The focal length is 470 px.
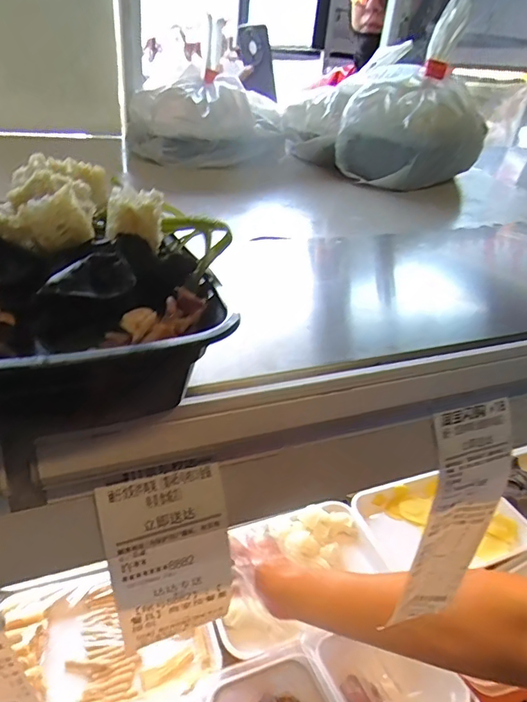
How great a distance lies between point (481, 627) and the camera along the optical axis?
0.412 metres

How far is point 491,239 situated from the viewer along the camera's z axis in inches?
43.04

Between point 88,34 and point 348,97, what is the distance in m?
0.396

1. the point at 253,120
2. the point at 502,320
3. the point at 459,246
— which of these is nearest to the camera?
the point at 253,120

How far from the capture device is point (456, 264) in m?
1.263

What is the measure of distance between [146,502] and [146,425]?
1.53 inches

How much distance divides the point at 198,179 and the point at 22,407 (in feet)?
1.888

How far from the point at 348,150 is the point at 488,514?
53.2 cm

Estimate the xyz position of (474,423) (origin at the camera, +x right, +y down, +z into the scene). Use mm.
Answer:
(124, 43, 278)

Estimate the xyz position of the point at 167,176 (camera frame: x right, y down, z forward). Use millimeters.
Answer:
(-139, -251, 670)

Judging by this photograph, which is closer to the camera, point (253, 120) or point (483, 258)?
point (253, 120)

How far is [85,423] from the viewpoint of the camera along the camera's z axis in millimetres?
184

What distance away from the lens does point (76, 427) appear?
7.18 inches

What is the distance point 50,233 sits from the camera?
0.617ft

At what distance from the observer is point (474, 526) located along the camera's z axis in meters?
0.307

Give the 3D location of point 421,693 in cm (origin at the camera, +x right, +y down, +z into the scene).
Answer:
(19.2, 41.9, 57.4)

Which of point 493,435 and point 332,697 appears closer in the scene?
point 493,435

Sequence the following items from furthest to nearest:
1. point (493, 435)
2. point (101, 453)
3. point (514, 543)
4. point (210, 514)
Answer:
1. point (514, 543)
2. point (493, 435)
3. point (210, 514)
4. point (101, 453)

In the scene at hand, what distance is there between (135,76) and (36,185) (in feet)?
1.936

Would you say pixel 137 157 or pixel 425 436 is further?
pixel 137 157

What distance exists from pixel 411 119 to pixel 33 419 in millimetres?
588

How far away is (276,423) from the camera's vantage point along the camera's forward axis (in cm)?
21.5

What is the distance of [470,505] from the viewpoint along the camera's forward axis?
11.66 inches
